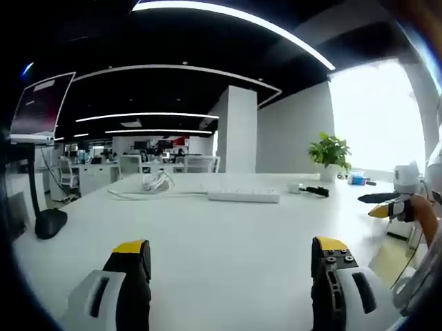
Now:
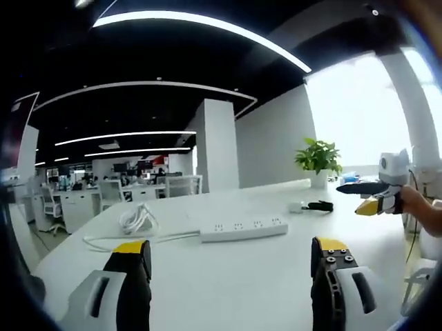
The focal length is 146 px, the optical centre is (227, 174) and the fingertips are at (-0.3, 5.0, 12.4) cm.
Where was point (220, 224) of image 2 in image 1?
[225, 187]
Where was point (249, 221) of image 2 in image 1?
[248, 188]
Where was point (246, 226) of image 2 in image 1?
[246, 191]
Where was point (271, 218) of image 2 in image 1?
[268, 189]
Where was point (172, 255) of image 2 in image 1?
[182, 207]
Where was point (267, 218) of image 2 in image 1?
[264, 189]
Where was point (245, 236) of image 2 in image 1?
[244, 199]
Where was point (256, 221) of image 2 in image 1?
[254, 189]
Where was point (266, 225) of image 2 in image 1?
[262, 193]
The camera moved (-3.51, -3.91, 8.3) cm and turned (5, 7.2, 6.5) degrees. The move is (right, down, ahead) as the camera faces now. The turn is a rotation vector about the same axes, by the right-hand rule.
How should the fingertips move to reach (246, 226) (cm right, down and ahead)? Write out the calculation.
In image 1: (246, 191)
Lens distortion: too large to triangulate
Estimated depth ≈ 31.3 cm
Right of the camera ≈ 4.3 cm
Down from the camera ≈ 11.8 cm
Offset = (right, down, depth) - fingertips = (4.3, 11.8, 31.3) - (-0.3, 5.0, 12.4) = (4.6, 6.8, 18.9) cm
Between the fingers? no
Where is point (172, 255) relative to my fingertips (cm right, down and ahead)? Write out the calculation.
In image 1: (182, 207)
Lens distortion: too large to triangulate
Estimated depth ≈ 23.4 cm
Right of the camera ≈ -10.6 cm
Down from the camera ≈ 15.6 cm
Offset = (right, down, depth) - fingertips = (-10.6, 15.6, 23.4) - (-0.3, 5.0, 12.4) = (-10.3, 10.6, 11.0) cm
Between the fingers? no
